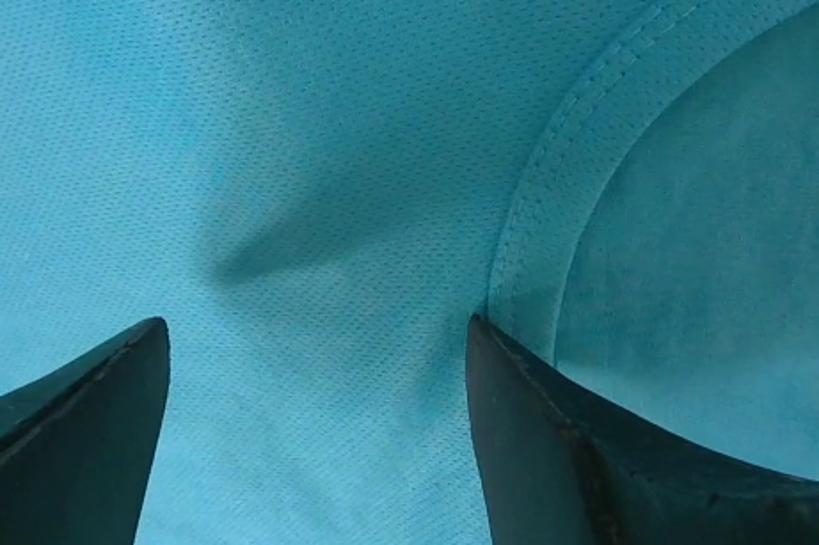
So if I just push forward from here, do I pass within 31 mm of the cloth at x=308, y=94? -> no
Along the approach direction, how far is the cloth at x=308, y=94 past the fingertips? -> 2.7 cm
